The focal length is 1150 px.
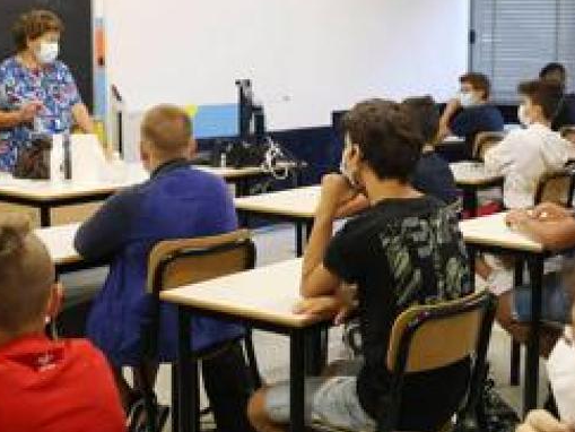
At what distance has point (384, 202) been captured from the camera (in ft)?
9.97

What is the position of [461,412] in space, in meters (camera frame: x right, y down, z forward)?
(0.48, 0.54, 3.14)

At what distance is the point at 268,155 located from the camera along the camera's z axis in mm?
6940

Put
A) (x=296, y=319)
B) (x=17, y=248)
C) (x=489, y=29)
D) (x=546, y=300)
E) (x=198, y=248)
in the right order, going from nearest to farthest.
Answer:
(x=17, y=248) < (x=296, y=319) < (x=198, y=248) < (x=546, y=300) < (x=489, y=29)

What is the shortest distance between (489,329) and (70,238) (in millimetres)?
1822

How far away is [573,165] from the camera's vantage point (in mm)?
6555

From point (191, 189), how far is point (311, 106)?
507 centimetres

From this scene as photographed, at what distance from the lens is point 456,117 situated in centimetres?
887

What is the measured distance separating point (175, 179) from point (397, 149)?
106cm

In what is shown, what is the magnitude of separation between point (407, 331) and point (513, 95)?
8063mm

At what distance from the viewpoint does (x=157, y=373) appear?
15.4ft

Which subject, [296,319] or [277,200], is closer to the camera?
[296,319]

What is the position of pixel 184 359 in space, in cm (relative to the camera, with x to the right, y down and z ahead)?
(-30, 42, 343)

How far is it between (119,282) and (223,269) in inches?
13.6

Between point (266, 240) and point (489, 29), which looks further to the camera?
point (489, 29)

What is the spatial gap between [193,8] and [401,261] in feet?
17.0

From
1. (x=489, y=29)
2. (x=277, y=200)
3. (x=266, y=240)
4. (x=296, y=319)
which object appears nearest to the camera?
(x=296, y=319)

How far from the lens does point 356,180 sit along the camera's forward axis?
3238mm

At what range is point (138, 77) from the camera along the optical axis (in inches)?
296

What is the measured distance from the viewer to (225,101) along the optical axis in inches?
321

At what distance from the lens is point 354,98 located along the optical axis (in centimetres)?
937

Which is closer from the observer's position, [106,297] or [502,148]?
[106,297]

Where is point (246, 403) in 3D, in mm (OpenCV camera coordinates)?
(-143, 665, 4093)
